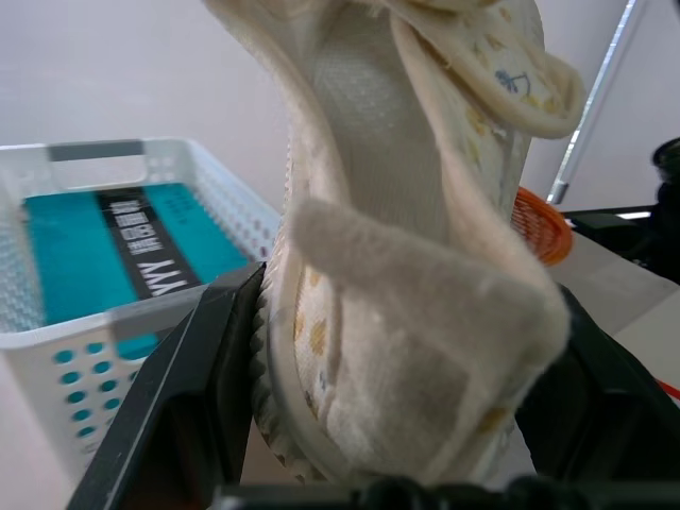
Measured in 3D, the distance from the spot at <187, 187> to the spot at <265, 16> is 351 millimetres.
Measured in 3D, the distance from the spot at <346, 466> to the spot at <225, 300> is 34 millimetres.
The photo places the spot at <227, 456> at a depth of 65 millimetres.
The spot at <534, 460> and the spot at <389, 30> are 85 millimetres apart.
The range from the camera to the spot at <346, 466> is 63 millimetres.
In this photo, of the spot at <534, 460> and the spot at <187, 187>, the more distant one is the spot at <187, 187>.
